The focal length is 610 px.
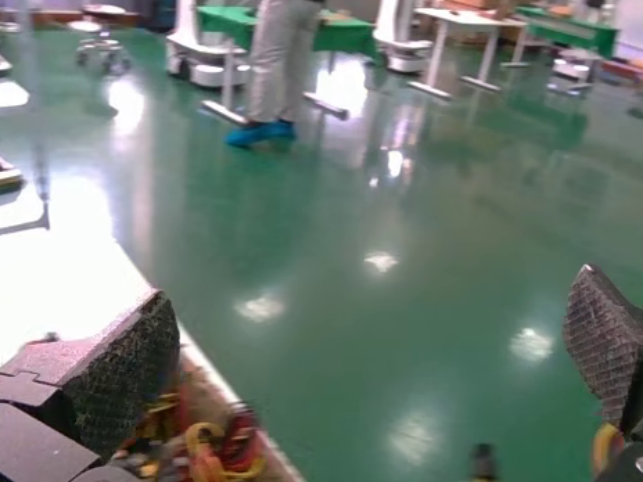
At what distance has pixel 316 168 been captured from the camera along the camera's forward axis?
10.215 ft

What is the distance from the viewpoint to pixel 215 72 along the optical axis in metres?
3.86

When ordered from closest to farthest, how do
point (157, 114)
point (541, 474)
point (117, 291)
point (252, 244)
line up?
point (117, 291) → point (541, 474) → point (252, 244) → point (157, 114)

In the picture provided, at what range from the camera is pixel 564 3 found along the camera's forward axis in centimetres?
538.6

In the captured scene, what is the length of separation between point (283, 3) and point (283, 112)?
1.932 ft

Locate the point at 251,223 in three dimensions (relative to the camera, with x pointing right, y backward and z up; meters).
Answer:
(-0.294, -2.551, 0.072)

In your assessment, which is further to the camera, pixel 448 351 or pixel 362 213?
pixel 362 213

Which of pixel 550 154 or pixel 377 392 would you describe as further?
pixel 550 154

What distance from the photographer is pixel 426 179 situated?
3122 millimetres

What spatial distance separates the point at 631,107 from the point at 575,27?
0.81 m

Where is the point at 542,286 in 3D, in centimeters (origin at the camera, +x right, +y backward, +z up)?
(86.6, -235.7, -17.7)

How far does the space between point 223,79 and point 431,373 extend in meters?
2.60

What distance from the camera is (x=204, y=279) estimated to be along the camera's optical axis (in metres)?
2.18

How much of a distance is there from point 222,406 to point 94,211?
2.20 metres

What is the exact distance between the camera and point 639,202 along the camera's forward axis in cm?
316.9

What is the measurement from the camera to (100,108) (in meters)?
3.53

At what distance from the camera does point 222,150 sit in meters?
3.18

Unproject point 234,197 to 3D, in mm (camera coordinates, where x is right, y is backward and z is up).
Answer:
(-390, -2736, 196)

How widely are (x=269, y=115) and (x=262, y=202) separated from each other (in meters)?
0.68

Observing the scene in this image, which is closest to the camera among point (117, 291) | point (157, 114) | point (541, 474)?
point (117, 291)

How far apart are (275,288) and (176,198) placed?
0.77m

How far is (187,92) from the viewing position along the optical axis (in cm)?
395.1

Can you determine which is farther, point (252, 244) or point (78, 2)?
point (78, 2)
